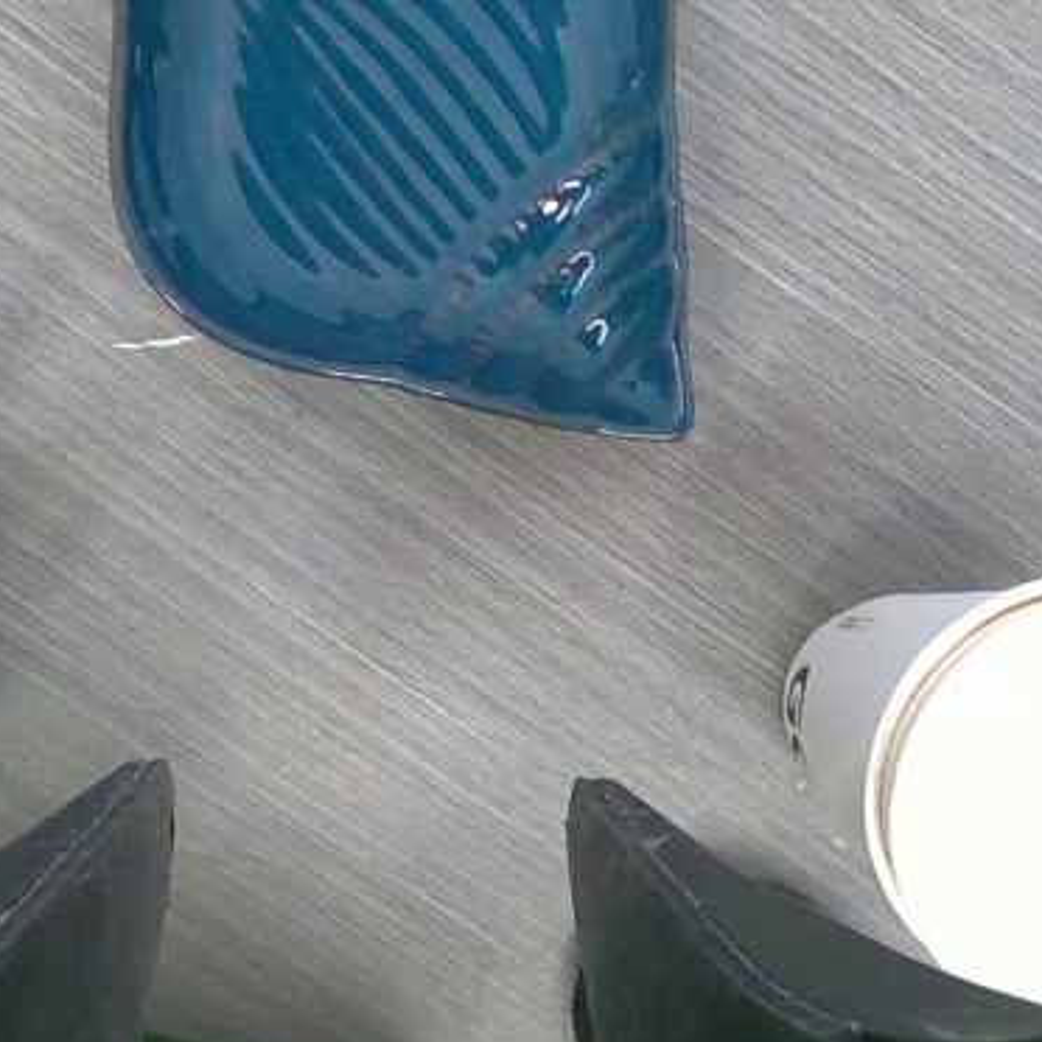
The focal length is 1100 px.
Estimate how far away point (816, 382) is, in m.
0.316
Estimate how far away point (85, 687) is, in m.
0.344
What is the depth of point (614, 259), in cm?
29.2
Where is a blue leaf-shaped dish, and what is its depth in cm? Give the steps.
Location: (415, 194)
Edges: (121, 218), (679, 218)
Apparent size = 679 - 121 = 558 px
Physical size ≈ 14.8 cm
Depth = focal length × physical size / apparent size = 1100 × 14.8 / 558 = 29.2 cm
